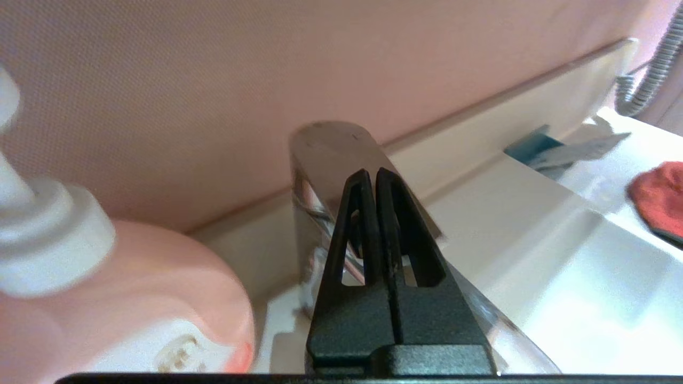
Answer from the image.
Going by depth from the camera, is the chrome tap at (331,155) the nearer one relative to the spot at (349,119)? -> Yes
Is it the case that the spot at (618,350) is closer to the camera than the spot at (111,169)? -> No
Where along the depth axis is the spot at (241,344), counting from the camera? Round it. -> 0.22 meters
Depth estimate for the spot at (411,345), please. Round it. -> 0.07 meters
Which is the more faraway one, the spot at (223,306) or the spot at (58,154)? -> The spot at (223,306)
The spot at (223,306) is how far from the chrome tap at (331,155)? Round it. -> 0.11 meters
